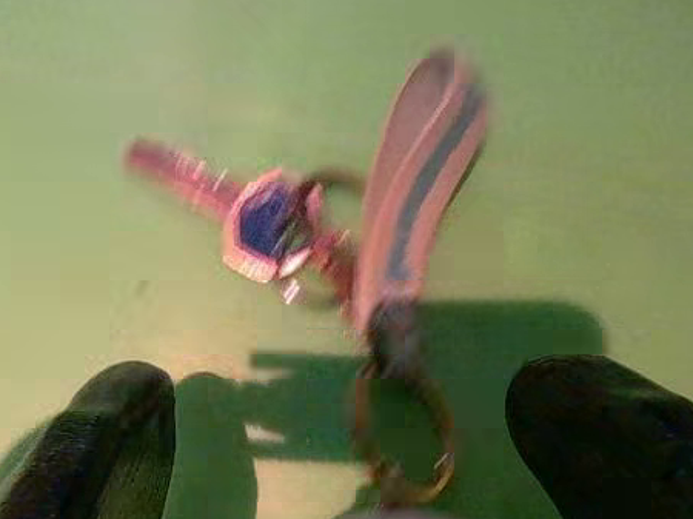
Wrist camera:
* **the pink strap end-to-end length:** 2 inches
